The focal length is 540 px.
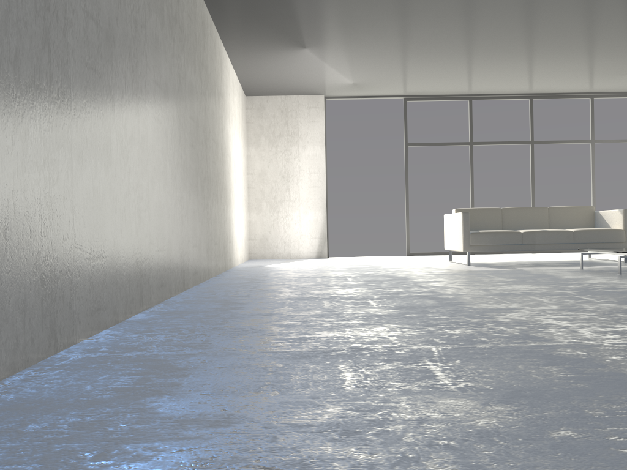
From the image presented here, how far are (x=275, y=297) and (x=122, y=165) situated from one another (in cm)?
126

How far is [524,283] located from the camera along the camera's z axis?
397cm

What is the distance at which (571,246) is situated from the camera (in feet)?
19.6

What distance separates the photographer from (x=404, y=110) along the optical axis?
8492mm

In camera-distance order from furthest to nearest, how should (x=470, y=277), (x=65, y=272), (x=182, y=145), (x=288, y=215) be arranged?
(x=288, y=215) > (x=470, y=277) > (x=182, y=145) > (x=65, y=272)

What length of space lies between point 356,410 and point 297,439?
209mm

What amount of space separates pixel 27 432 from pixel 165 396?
0.32m

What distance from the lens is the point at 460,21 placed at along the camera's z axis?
5467 millimetres

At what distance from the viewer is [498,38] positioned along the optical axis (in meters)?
6.00

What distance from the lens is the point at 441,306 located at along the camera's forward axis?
112 inches

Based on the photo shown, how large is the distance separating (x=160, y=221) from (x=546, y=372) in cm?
240

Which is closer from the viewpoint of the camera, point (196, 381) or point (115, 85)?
point (196, 381)

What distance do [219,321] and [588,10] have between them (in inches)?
192

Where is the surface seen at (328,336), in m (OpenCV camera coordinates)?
(0.06, 0.39, 2.09)

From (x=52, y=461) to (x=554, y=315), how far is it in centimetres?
217

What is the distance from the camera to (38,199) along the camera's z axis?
177 centimetres

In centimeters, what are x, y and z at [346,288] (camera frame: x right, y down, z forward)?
(24, 38, 383)

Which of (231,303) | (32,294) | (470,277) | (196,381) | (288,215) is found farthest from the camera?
(288,215)

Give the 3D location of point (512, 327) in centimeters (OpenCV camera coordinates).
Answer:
(81, 37, 221)

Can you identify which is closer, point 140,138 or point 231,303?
point 140,138

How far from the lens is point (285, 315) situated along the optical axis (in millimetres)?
2638

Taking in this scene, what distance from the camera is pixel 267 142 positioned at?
8297 mm

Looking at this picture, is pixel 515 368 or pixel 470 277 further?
pixel 470 277
